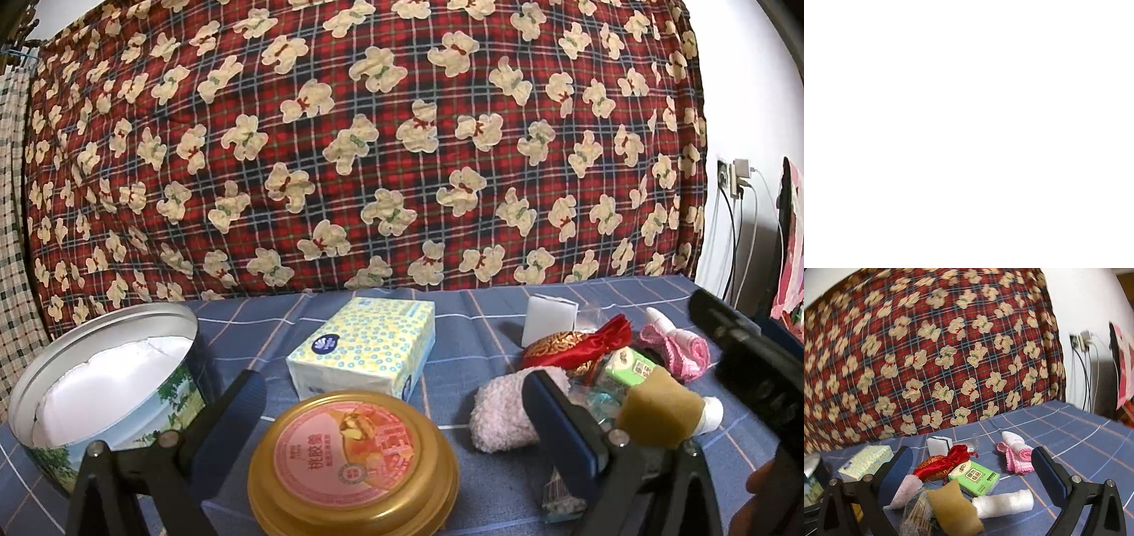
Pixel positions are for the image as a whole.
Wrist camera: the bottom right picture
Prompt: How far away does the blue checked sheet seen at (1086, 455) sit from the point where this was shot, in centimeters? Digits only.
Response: 20.1

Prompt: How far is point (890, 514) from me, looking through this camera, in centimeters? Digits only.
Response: 15.1

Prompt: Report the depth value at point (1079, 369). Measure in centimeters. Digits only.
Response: 57.6

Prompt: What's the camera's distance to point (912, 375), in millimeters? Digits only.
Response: 421

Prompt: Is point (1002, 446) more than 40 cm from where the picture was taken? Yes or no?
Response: No

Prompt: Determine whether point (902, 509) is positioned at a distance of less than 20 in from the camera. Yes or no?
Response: Yes

